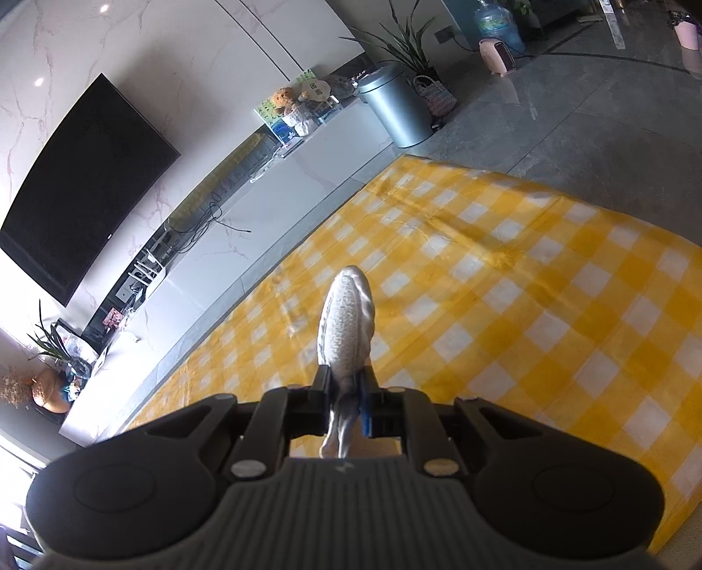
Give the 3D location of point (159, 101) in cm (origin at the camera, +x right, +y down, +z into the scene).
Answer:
(-98.7, -102.2, 130.4)

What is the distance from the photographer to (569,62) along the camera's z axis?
1.171 m

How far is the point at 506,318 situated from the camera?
25.1cm

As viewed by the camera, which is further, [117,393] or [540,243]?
[117,393]

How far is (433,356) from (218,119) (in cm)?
174.2

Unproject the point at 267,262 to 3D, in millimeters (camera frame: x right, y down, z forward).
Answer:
(-392, -164, 1602)

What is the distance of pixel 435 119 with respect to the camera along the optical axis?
1466 mm

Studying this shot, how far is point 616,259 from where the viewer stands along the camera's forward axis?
20.8cm

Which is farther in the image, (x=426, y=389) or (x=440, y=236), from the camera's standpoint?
(x=440, y=236)

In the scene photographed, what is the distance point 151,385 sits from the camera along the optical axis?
164.5 centimetres

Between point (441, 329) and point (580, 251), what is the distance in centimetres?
15.0

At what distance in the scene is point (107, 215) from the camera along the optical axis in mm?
1390

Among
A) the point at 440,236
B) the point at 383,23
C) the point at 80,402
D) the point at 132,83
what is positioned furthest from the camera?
the point at 80,402

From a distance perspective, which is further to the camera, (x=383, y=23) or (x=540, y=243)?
(x=383, y=23)

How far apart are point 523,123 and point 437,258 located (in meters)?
1.190

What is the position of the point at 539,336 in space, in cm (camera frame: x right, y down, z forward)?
(15.0, 3.2, 22.3)

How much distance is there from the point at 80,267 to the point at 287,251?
1.265m

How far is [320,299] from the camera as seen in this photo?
422 mm

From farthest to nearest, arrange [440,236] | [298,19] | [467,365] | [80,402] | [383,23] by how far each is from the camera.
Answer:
[80,402]
[383,23]
[298,19]
[440,236]
[467,365]

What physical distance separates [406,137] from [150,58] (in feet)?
4.726

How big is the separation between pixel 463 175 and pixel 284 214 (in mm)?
1346

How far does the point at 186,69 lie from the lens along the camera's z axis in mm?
1272

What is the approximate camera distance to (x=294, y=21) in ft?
4.355
